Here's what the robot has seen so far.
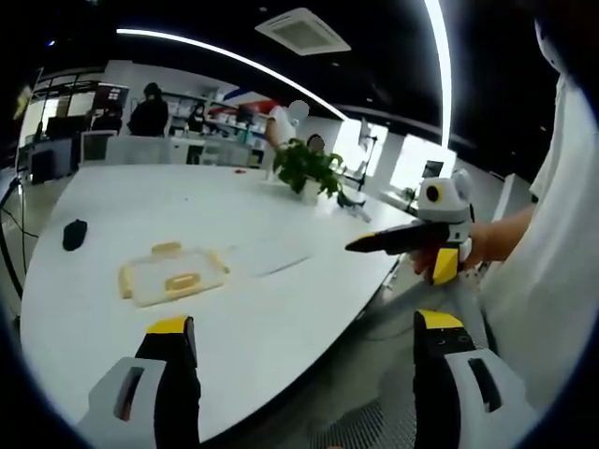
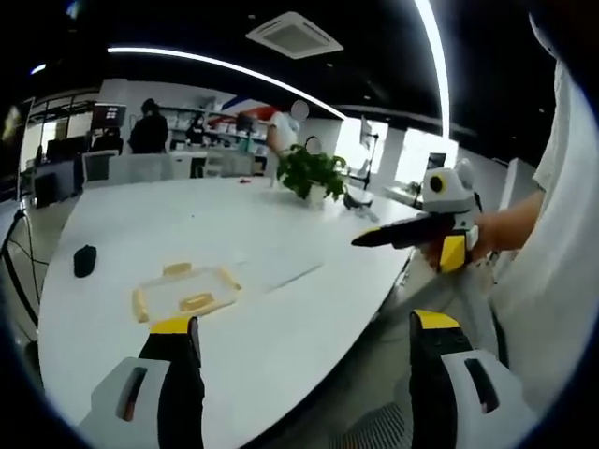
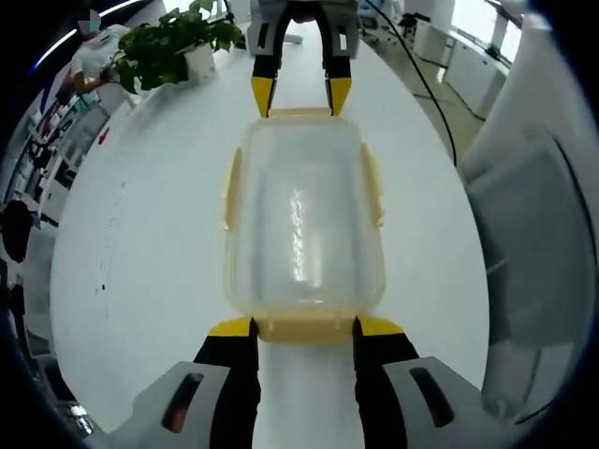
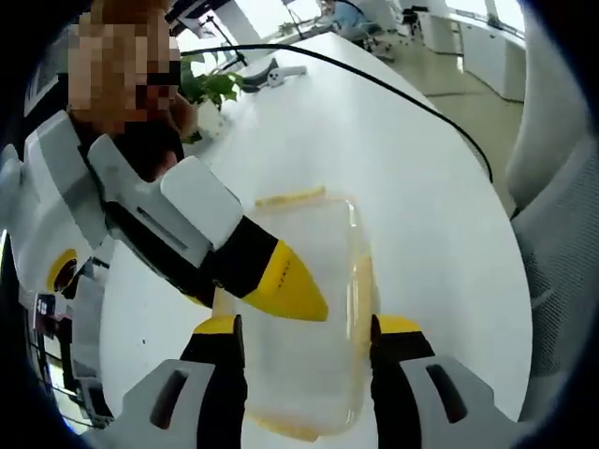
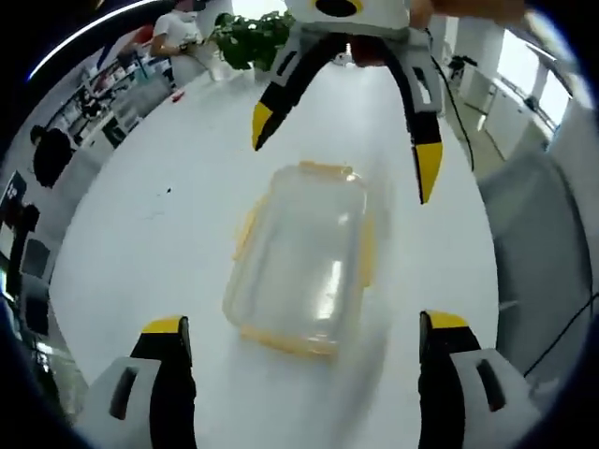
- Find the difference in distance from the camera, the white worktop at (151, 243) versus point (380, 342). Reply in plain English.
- by 0.080 metres
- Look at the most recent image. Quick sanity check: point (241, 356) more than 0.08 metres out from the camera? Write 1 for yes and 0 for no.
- 1
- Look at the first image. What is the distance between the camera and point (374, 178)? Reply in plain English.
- I'd estimate 5.052 metres.
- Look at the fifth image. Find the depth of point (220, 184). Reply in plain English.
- Depth: 0.305 metres.
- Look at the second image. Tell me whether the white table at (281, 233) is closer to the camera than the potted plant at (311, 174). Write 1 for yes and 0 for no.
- 1
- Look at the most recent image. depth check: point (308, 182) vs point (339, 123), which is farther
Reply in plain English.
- Point (339, 123).
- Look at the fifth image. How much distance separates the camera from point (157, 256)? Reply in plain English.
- It's about 0.245 metres away.
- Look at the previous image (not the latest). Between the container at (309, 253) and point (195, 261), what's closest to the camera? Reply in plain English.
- It's point (195, 261).
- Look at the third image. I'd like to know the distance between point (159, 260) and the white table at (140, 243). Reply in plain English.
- Around 0.056 metres, point to point.
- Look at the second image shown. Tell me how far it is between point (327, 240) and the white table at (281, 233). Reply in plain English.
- Looks like 0.148 metres.
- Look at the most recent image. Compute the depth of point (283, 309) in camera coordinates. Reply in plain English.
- It's 0.205 metres away.
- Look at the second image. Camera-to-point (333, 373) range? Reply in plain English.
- It's roughly 0.222 metres from the lens.
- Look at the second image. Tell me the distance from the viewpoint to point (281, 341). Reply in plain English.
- It's roughly 0.255 metres from the lens.
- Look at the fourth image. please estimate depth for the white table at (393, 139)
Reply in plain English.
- The camera is 0.237 metres from the white table at (393, 139).
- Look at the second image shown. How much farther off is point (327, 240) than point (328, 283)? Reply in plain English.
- Approximately 0.215 metres.
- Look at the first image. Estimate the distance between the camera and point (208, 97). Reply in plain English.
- It's 3.842 metres away.
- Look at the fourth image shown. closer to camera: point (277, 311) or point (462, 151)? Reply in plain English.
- Point (277, 311) is in front.
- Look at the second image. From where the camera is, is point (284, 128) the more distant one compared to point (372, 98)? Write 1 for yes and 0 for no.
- 0
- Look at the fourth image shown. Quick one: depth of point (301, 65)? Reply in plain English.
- Close to 0.579 metres.
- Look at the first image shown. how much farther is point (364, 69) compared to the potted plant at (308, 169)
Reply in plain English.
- I'd say 1.858 metres.
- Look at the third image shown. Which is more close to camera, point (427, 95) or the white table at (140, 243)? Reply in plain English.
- It's the white table at (140, 243).
